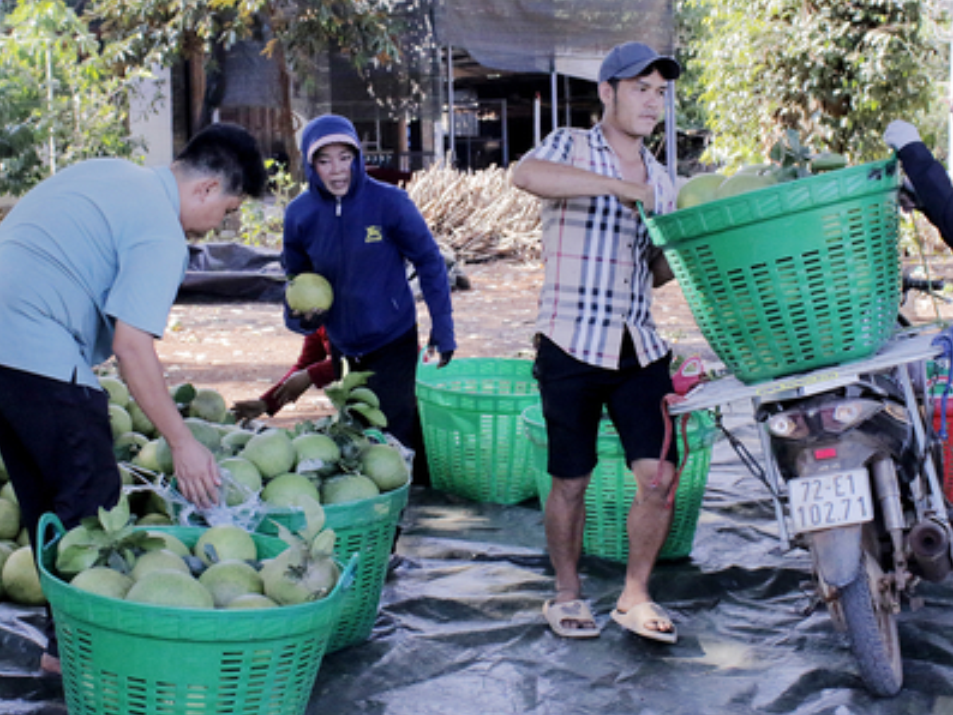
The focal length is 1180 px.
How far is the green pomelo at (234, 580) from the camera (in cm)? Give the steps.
Endpoints: (208, 591), (256, 569)
True span ≈ 12.2 cm
Apparent span = √((256 - 208)² + (591 - 569)²) = 53 px
Distance from the camera = focal length · true span / apparent span = 1180 · 12.2 / 53 = 271.6 cm
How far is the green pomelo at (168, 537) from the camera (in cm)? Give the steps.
Endpoints: (143, 519), (189, 556)
True span ≈ 14.4 cm
Apparent span = √((189 - 143)² + (556 - 519)²) = 59 px
Distance from the camera = focal length · true span / apparent span = 1180 · 14.4 / 59 = 288.0 cm
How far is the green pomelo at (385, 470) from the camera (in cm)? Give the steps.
Endpoints: (361, 467), (408, 467)
True span ≈ 15.0 cm
Apparent span = 408 - 361 = 47 px
Distance from the camera = focal length · true span / apparent span = 1180 · 15.0 / 47 = 376.6 cm
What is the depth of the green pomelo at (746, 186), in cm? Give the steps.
Endpoints: (717, 195), (774, 180)
True span ≈ 16.0 cm
Apparent span = √((774 - 717)² + (195 - 180)²) = 59 px
Distance from the camera = focal length · true span / apparent span = 1180 · 16.0 / 59 = 320.0 cm
